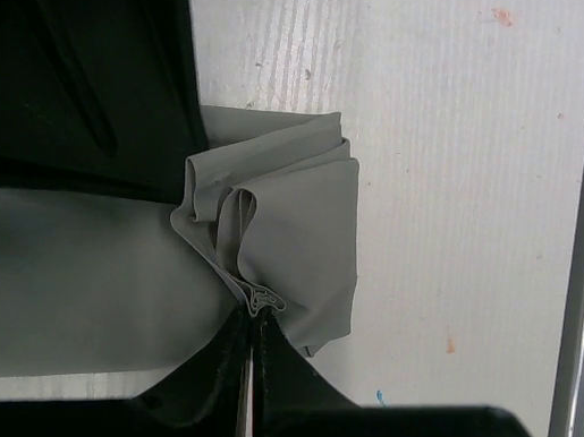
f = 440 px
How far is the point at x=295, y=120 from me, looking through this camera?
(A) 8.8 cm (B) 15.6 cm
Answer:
B
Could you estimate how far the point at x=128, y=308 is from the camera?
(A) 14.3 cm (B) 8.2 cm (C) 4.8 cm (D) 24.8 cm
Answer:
A
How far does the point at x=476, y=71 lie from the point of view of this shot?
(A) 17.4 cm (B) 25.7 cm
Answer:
A
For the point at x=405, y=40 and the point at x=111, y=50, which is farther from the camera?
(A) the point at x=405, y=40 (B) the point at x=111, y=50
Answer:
A
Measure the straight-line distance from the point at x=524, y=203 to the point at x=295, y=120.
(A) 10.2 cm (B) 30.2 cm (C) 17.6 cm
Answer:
A
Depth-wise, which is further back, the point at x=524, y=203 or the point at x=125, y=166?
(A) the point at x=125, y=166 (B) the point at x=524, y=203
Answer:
B
